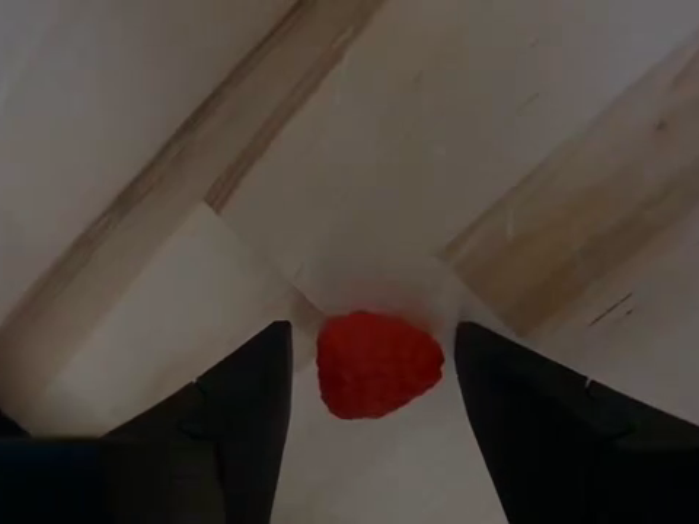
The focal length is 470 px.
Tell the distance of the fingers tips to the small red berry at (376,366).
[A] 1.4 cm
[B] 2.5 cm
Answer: A
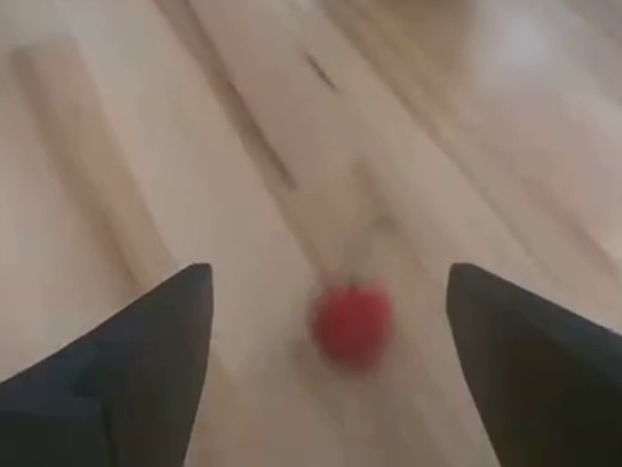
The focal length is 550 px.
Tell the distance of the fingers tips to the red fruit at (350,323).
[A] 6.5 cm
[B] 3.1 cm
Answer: A
